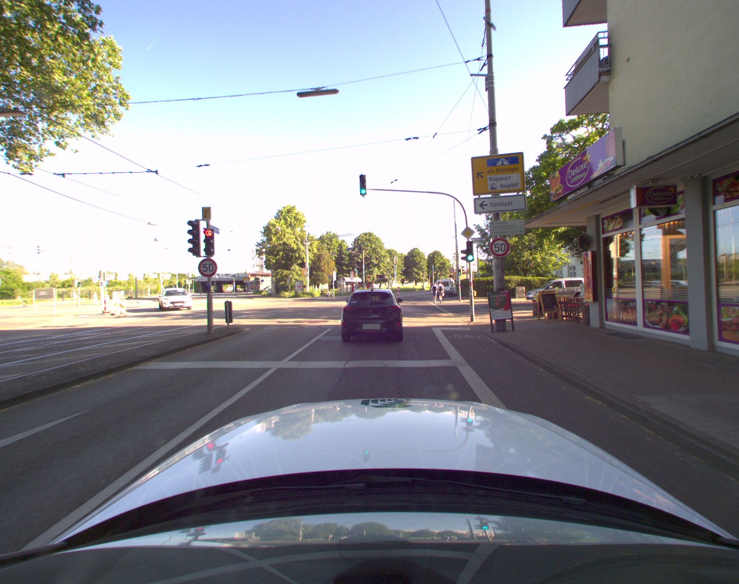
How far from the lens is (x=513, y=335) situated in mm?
8230

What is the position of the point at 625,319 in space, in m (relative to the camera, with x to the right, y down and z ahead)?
(6.47, 0.69, 7.50)

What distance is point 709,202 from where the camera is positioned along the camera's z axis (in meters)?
5.18

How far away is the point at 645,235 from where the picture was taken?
27.5 feet

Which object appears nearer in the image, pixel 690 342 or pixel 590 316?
pixel 690 342

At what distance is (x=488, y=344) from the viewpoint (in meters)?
7.59

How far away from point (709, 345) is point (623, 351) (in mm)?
1425

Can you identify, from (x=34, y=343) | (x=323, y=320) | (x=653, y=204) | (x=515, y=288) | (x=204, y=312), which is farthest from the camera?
(x=515, y=288)

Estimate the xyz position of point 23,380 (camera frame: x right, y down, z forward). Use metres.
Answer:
(-5.39, 1.35, 5.05)

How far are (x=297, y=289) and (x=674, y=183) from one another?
46361mm

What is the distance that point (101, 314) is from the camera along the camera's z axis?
22648mm

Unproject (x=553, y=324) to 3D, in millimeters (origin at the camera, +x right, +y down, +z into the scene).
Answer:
(5878, 1036, 9565)

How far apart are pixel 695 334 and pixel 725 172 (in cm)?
284

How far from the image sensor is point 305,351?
7264 mm

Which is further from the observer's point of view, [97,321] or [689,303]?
[97,321]

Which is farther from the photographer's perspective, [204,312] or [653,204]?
[204,312]

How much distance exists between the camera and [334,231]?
69.4 metres

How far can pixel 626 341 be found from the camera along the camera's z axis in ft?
21.0

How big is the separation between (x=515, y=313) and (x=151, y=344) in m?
13.9

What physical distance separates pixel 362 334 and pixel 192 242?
5.96 m

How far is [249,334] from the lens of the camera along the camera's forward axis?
1008 cm

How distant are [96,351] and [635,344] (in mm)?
12435

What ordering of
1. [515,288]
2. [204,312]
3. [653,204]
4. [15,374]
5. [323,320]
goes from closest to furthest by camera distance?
[653,204], [15,374], [323,320], [204,312], [515,288]
